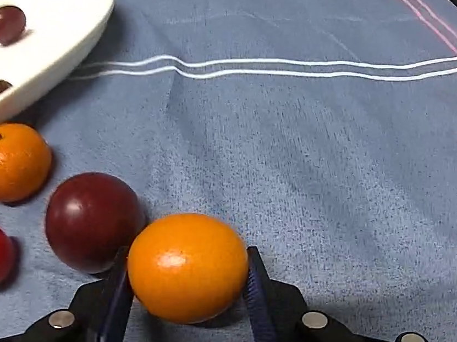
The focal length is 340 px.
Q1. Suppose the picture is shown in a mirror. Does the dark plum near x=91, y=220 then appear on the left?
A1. No

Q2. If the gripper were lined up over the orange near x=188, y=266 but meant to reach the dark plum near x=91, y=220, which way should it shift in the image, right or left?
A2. Left

